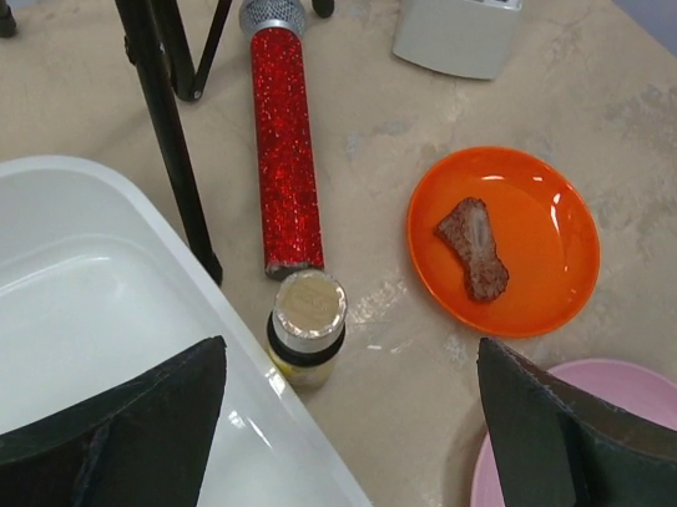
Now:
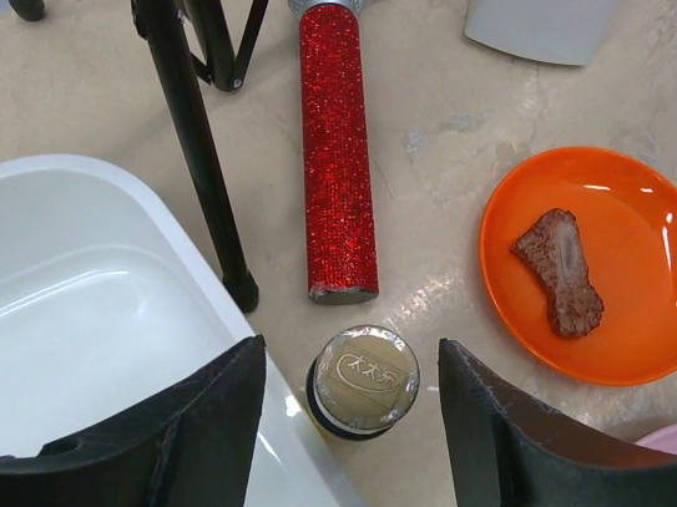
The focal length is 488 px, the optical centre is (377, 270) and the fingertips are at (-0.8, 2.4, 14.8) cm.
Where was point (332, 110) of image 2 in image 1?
[281, 117]
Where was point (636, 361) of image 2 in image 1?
[535, 318]
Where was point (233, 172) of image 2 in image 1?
[198, 171]
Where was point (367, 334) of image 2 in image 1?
[312, 276]
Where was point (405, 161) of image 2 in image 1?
[345, 160]
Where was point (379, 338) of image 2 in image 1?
[322, 280]
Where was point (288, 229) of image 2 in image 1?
[246, 218]
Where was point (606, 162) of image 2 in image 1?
[508, 157]
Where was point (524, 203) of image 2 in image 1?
[443, 193]
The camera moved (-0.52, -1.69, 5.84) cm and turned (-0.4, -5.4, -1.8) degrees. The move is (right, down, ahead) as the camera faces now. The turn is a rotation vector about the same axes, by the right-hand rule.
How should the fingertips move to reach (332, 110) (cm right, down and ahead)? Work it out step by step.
Same point in image 1: (281, 117)
Lens distortion: small
Without the rotation = (281, 117) rotated by (0.4, 5.4, 1.8) degrees = (333, 113)
Disparity in y = 113 - 110 = 3 px, too small to triangulate
Estimated depth ≈ 28.3 cm
Right of the camera = (x - centre x) * depth / focal length = (332 - 377) * 28.3 / 488 = -2.6 cm
Down from the camera = (y - centre y) * depth / focal length = (110 - 270) * 28.3 / 488 = -9.3 cm
Offset = (right, down, depth) - fingertips = (-2.6, -9.3, 28.3) - (-0.8, 2.4, 14.8) = (-1.8, -11.7, 13.5) cm
Between the fingers? no
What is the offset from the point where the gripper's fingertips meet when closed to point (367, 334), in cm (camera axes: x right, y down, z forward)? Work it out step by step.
Same point in image 1: (312, 276)
Lens distortion: small
Without the rotation = (312, 276) rotated by (0.4, 5.4, 1.8) degrees = (358, 271)
Disparity in y = 271 - 334 = -63 px
Pixels from centre = 271 - 270 = 1 px
Depth = (focal length * move down - pixels from centre * move ahead) / disparity = (488 * (-1.69) - 1 * 5.84) / (-63) = (-824.72 - 5.84) / (-63) = -830.56 / (-63) = 13.2 cm
Right of the camera = (x - centre x) * depth / focal length = (367 - 377) * 13.2 / 488 = -0.3 cm
Down from the camera = (y - centre y) * depth / focal length = (334 - 270) * 13.2 / 488 = 1.7 cm
Offset = (right, down, depth) - fingertips = (-0.3, 1.7, 13.2) - (-0.8, 2.4, 14.8) = (0.5, -0.7, -1.6) cm
Between the fingers? maybe
